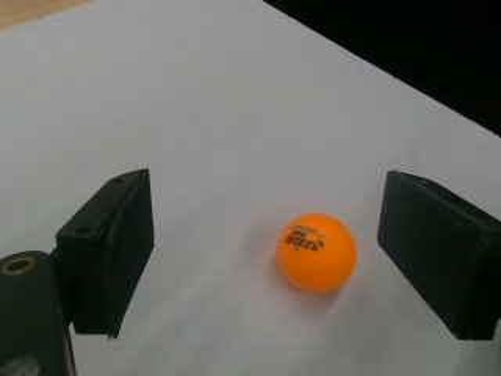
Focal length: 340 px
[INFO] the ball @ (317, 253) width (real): 3.8cm
